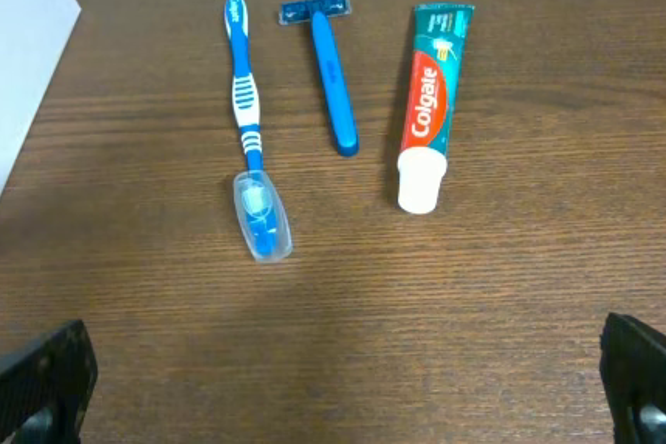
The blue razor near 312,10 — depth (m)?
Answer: Roughly 0.301 metres
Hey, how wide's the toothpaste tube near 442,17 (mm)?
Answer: Roughly 21 millimetres
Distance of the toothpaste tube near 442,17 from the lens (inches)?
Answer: Roughly 11.2 inches
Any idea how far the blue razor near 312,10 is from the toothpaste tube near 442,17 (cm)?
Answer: Roughly 7.7 centimetres
